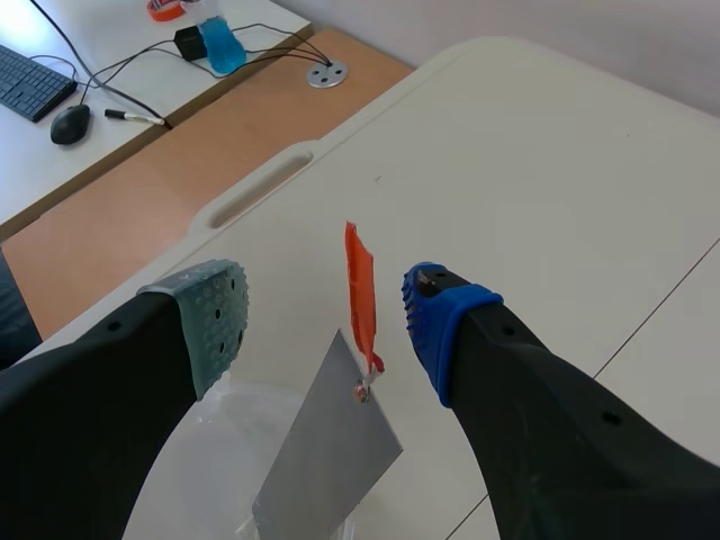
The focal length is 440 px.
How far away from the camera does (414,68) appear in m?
0.75

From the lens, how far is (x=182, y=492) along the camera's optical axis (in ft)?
0.81

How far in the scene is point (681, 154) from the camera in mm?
304

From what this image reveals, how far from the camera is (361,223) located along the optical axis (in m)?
0.32

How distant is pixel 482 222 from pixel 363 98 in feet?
1.64

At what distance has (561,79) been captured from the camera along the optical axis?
14.23 inches

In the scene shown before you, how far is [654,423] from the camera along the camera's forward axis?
0.735 feet

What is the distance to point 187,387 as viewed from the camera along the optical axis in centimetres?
8.5

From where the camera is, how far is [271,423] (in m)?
0.26

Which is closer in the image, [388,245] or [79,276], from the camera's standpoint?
[388,245]

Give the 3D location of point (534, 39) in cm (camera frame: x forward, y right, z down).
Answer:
(52.9, 20.5, -27.7)

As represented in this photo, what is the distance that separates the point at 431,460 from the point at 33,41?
1265mm

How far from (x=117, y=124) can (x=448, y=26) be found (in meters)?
0.59

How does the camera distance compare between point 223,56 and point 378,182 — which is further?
point 223,56

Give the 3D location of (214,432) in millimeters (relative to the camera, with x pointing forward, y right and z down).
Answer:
(262, -91, 99)

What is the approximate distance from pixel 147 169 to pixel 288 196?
0.49 meters

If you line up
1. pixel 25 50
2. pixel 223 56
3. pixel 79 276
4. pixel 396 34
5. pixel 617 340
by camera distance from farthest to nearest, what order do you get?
pixel 25 50 > pixel 223 56 > pixel 396 34 > pixel 79 276 > pixel 617 340
